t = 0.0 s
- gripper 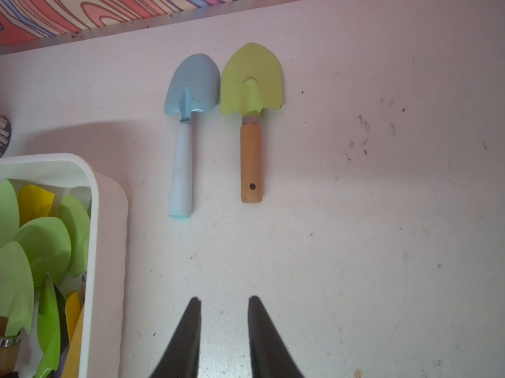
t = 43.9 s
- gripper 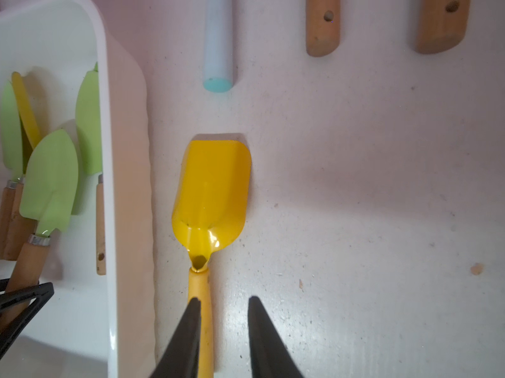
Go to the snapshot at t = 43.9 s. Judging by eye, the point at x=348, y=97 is 17.6cm from the camera.
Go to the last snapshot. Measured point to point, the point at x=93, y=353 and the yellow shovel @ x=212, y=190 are 21.7cm apart.
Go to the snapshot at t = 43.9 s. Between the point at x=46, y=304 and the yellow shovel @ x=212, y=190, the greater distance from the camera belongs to the point at x=46, y=304.
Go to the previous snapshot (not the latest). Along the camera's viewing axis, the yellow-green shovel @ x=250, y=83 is 24.7cm out.
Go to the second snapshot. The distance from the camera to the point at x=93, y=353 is 20.6cm.
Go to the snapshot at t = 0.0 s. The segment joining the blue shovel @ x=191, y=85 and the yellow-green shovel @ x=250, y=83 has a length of 7.1cm.
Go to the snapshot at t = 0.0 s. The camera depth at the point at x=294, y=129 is 25.0cm.
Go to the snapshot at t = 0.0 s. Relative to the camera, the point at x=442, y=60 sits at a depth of 24.9cm.
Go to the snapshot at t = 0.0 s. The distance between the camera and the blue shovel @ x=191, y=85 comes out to 25.1cm.
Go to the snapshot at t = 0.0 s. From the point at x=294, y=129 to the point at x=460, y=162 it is 15.5cm.
